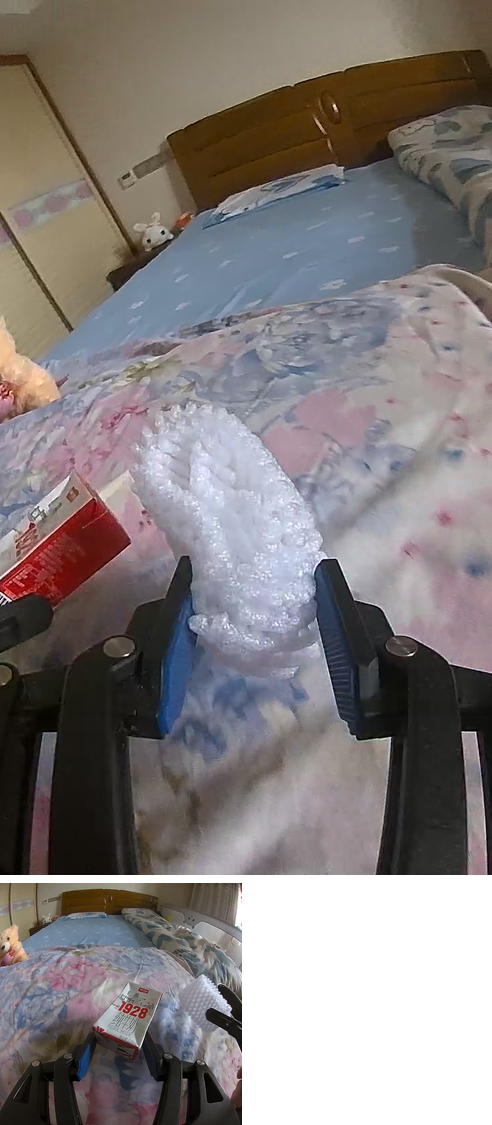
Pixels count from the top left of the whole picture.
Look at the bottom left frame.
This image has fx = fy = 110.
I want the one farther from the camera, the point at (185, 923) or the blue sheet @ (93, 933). point at (185, 923)
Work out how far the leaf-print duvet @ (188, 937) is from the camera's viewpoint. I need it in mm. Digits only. 631
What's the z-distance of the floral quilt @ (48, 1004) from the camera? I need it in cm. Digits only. 18.0
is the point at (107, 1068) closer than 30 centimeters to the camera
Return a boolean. True
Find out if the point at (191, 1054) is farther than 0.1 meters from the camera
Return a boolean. True
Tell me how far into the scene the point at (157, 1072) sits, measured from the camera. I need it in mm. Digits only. 63
